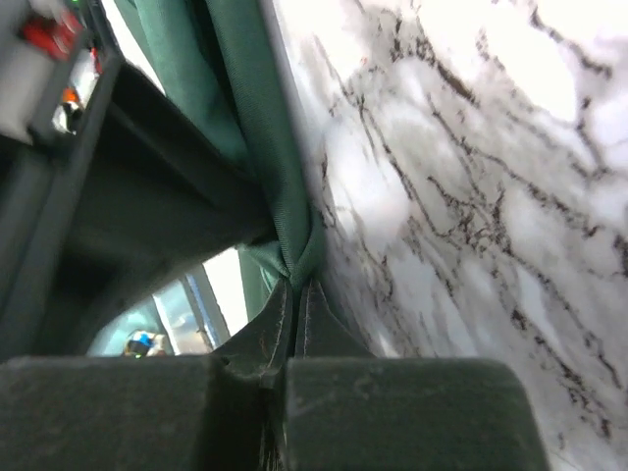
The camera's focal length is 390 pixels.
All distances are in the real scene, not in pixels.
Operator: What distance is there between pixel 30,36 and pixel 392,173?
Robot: 92 millimetres
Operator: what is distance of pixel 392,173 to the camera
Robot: 106 millimetres
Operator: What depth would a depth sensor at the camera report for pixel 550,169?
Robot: 71 millimetres
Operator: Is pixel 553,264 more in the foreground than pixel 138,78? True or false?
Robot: true
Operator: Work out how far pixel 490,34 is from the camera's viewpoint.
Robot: 72 millimetres
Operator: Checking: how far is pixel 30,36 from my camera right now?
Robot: 86 millimetres
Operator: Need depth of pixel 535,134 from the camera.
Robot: 71 millimetres
